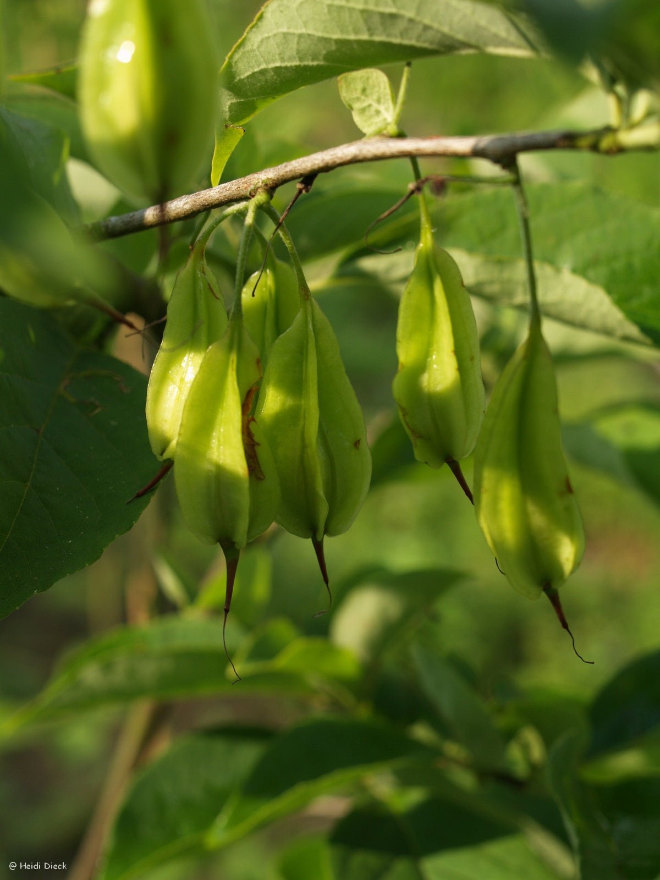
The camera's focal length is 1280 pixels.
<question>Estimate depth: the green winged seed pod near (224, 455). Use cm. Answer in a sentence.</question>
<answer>The green winged seed pod near (224, 455) has a depth from the camera of 16.5 centimetres.</answer>
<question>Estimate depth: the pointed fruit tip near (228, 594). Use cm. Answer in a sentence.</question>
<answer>The pointed fruit tip near (228, 594) has a depth from the camera of 16.6 centimetres.</answer>
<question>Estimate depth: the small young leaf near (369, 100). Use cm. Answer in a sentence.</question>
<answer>The small young leaf near (369, 100) has a depth from the camera of 18.6 centimetres.</answer>
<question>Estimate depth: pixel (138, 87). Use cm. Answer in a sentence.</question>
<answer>Pixel (138, 87) has a depth from the camera of 14.2 centimetres.</answer>
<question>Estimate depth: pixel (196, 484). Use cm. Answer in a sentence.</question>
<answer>Pixel (196, 484) has a depth from the camera of 16.6 centimetres.</answer>
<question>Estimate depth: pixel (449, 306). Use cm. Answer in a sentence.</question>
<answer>Pixel (449, 306) has a depth from the camera of 17.9 centimetres.</answer>
